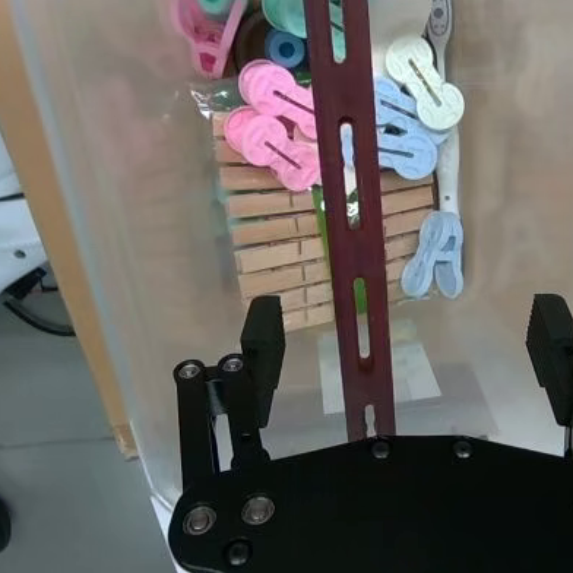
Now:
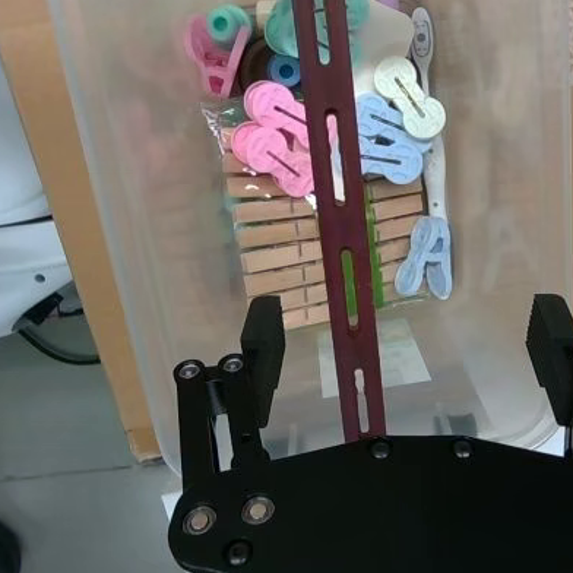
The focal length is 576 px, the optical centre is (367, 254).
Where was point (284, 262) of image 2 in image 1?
[282, 260]
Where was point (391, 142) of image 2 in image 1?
[402, 132]
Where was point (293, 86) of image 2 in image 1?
[294, 68]
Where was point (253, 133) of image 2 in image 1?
[250, 121]
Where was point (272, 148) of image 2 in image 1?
[271, 138]
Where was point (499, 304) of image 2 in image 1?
[510, 303]
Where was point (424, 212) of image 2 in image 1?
[434, 206]
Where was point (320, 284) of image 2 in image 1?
[322, 283]
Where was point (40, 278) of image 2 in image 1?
[20, 254]
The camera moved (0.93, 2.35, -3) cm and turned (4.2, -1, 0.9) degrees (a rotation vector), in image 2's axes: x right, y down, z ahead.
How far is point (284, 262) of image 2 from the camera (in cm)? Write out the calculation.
Same point in image 1: (282, 260)
Lens distortion: small
Without the rotation = (282, 260) rotated by (-4.2, 1, -0.9) degrees = (292, 304)
Parallax in y = 304 - 262 = 42 px
Pixels from centre = 304 - 254 = 50 px
Depth = (focal length × move down - pixels from centre × move ahead) / parallax = (576 × 2.35 - 50 × (-3)) / 42 = (1353.6 - (-150)) / 42 = 1503.6 / 42 = 35.8 cm
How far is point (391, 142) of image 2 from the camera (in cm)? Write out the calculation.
Same point in image 1: (402, 132)
Lens distortion: small
Without the rotation = (402, 132) rotated by (-4.2, 1, -0.9) degrees = (410, 175)
Parallax in y = 175 - 142 = 33 px
Pixels from centre = 175 - 254 = -79 px
Depth = (focal length × move down - pixels from centre × move ahead) / parallax = (576 × 2.35 - (-79) × (-3)) / 33 = (1353.6 - 237) / 33 = 1116.6 / 33 = 33.8 cm
